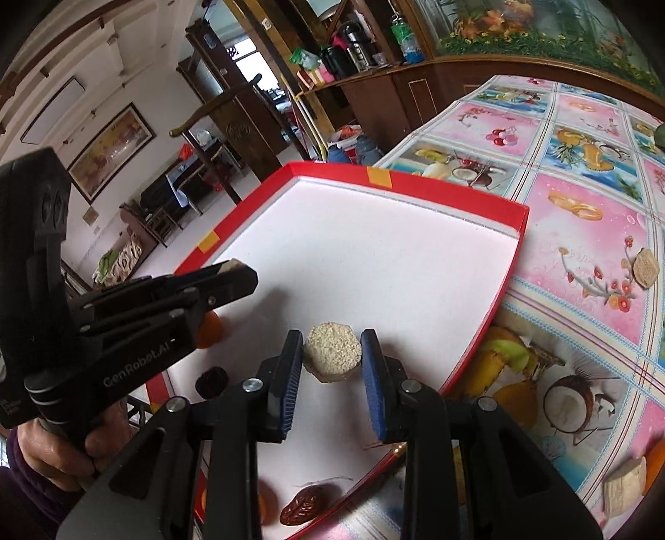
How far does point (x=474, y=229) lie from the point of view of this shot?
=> approximately 15 centimeters
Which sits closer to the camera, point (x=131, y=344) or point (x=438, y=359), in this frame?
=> point (x=131, y=344)
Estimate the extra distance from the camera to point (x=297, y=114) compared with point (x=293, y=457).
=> approximately 173 centimeters
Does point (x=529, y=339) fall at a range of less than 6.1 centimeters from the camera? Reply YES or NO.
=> NO
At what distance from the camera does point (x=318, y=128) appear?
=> approximately 187 centimeters
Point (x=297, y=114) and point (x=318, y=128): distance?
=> approximately 23 centimeters
